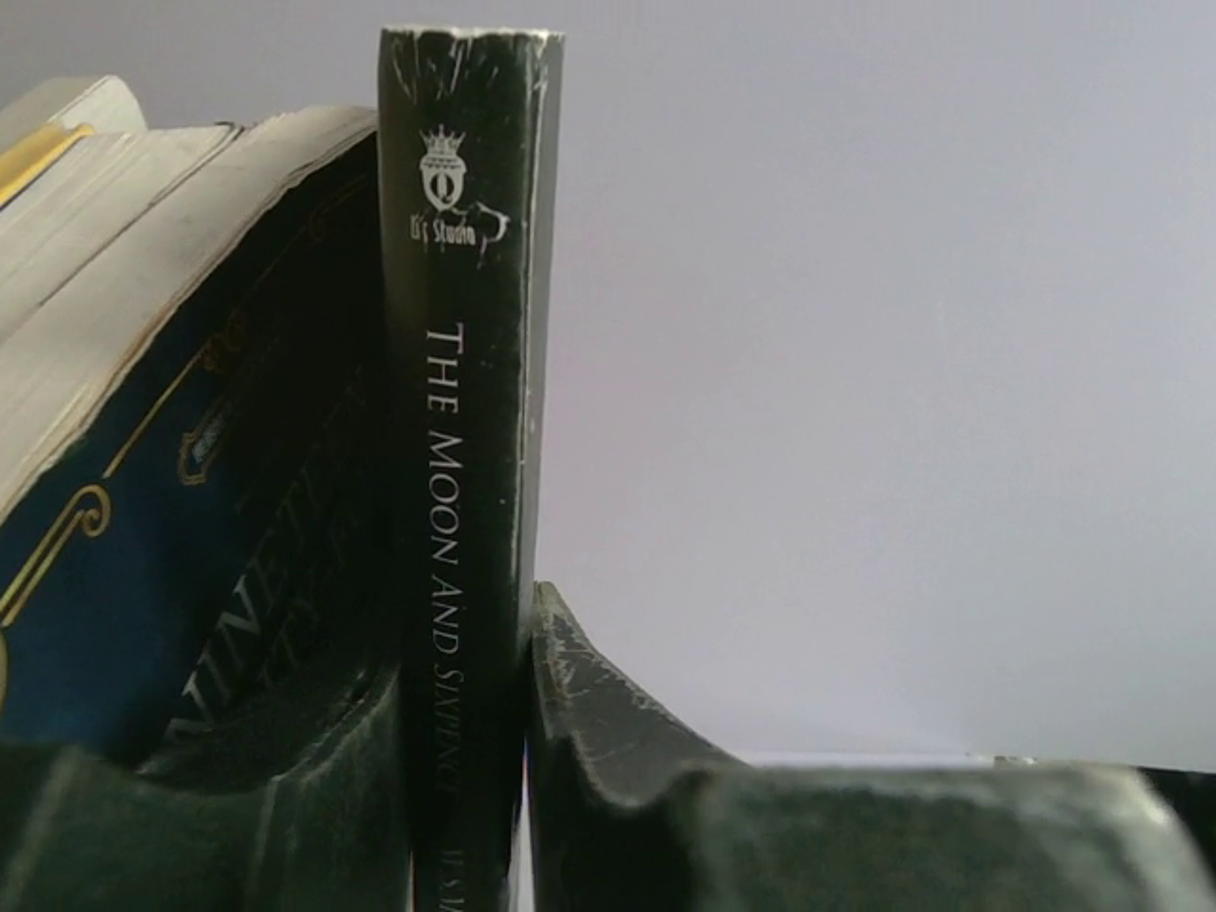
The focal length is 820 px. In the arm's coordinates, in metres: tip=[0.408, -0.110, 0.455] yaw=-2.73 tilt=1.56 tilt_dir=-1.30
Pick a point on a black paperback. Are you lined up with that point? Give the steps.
Black paperback: pixel (468, 80)
Where the gripper would land if lowered straight down: (307, 604)
Error right in the image ~ -0.095 m (measured in the arm's xy plane; from this camera angle, the point appears right of the landing spot)
Error up in the image ~ 0.008 m
Image right, in the arm's axes = (cos(yaw), sin(yaw)) = (cos(-2.73), sin(-2.73)) = (-0.916, -0.400)
Image up, in the arm's axes = (-sin(yaw), cos(yaw)) = (0.400, -0.916)
Move = error right * image right + error up * image up = -0.095 * (-0.916, -0.400) + 0.008 * (0.400, -0.916) = (0.090, 0.031) m
Target = tip + move = (0.408, -0.110) + (0.090, 0.031) = (0.498, -0.079) m
Length of the move = sqrt(0.090**2 + 0.031**2) = 0.095 m
Lined up (within 0.02 m)? 0.095 >= 0.02, so no
